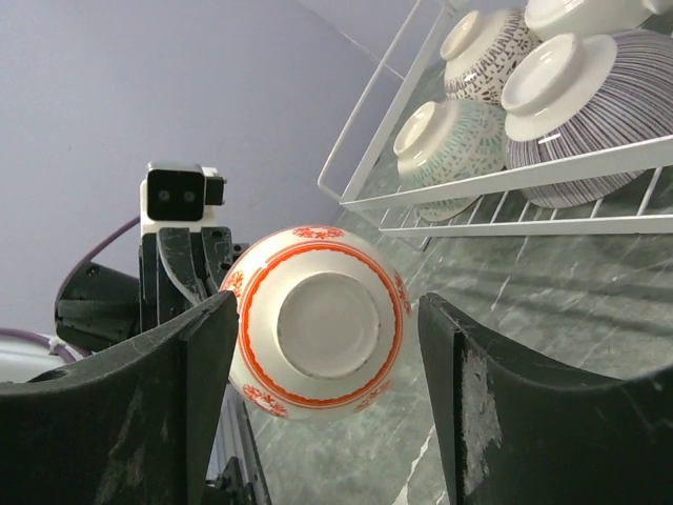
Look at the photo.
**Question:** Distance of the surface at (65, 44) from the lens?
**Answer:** It's roughly 67.0 cm from the lens.

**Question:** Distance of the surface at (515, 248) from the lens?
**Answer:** It's roughly 33.4 cm from the lens.

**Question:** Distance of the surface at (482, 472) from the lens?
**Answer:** It's roughly 8.3 cm from the lens.

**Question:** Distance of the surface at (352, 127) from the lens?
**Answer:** It's roughly 84.3 cm from the lens.

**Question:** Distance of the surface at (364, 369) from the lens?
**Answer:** It's roughly 19.0 cm from the lens.

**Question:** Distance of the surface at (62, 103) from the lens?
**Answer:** It's roughly 67.3 cm from the lens.

